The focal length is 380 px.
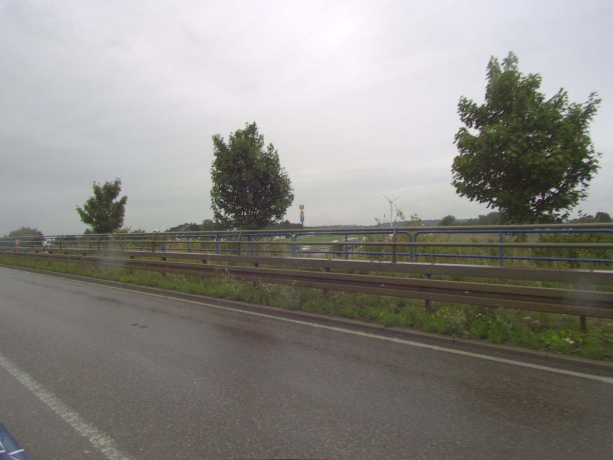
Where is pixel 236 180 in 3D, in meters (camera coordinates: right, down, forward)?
(-3.25, -2.21, 17.38)

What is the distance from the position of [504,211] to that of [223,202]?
12379 mm

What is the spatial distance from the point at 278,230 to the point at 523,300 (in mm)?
4827

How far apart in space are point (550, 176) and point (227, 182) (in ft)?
45.4

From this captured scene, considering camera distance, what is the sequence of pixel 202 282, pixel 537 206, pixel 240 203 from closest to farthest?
1. pixel 202 282
2. pixel 537 206
3. pixel 240 203

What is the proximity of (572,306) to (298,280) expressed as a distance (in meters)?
4.23

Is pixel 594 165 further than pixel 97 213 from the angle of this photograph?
No

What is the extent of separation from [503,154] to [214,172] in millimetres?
12620

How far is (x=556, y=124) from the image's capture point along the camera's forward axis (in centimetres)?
1035

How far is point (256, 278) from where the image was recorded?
26.4 ft

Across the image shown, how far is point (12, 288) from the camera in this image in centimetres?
1092

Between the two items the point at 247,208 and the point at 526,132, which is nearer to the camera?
the point at 526,132

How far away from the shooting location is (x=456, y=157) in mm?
12209

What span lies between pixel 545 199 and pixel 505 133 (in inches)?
98.2

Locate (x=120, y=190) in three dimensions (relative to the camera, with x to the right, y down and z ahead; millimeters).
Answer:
(-16645, -3396, 33410)

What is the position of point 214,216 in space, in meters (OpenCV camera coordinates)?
(-4.55, -0.65, 18.55)

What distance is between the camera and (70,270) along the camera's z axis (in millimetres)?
13875

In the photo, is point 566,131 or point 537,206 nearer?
point 566,131

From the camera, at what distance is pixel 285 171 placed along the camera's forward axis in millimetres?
18724

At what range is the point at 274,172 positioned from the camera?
61.1ft

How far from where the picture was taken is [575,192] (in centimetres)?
1091

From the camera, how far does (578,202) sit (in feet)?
35.4

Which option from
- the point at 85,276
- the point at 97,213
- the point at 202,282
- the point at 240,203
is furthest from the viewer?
the point at 97,213
